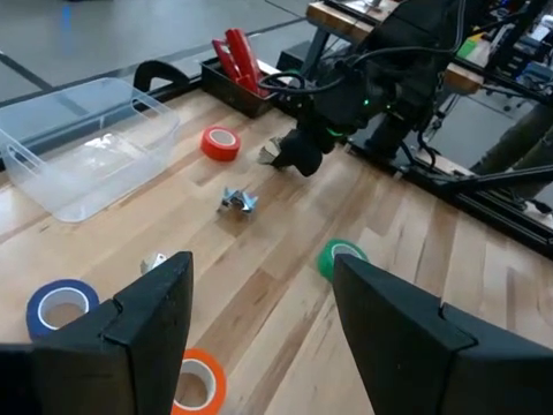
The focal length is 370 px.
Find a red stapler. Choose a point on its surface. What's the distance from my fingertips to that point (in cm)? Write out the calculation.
Where the fingertips would meet: at (265, 275), depth: about 11.0 cm
Red stapler: at (240, 63), depth: about 72.4 cm
Forward = object depth - fingertip depth = 72.4 - 11.0 = 61.4 cm
Right of the fingertips: about 0.8 cm
Down from the fingertips: about -30.4 cm
Straight-line distance = sqrt(forward^2 + right^2 + down^2) = sqrt(61.4^2 + 0.8^2 + (-30.4)^2) = 68.5 cm
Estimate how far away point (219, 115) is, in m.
0.708
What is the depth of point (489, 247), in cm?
63.6
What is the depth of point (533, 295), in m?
0.571
